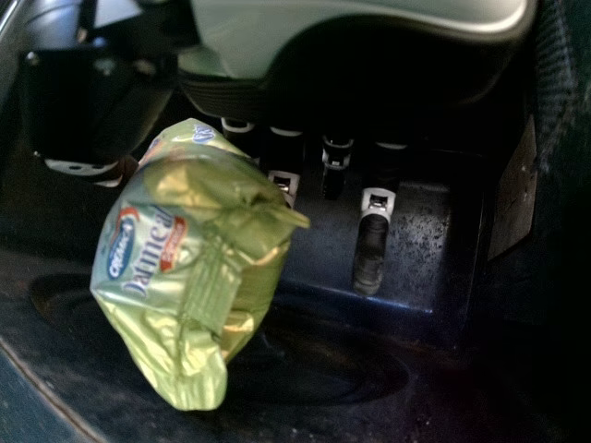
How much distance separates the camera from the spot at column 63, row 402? 0.06 metres
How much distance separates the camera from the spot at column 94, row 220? 0.24 metres
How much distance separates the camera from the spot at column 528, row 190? 0.13 metres
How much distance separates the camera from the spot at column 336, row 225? 0.30 metres
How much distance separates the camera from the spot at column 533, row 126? 0.13 metres
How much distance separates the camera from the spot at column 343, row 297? 0.29 metres
